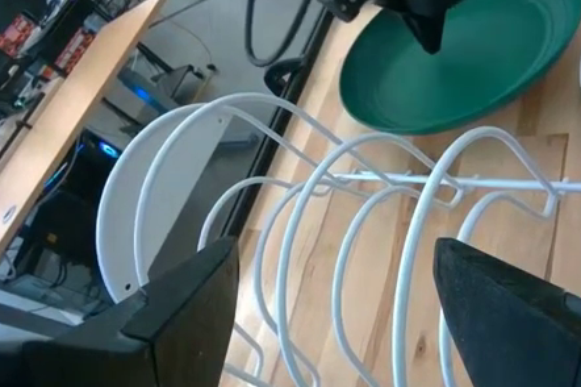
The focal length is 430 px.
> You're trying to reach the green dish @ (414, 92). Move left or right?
right
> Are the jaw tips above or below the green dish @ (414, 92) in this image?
below
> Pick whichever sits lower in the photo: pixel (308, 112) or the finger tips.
the finger tips
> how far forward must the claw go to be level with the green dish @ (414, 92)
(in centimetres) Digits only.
38.4
